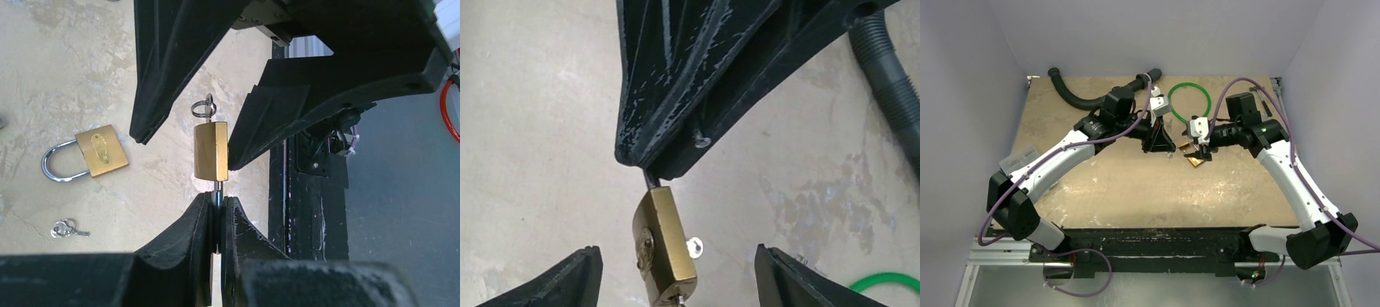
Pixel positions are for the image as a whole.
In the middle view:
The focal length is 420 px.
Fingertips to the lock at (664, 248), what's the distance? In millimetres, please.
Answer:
26
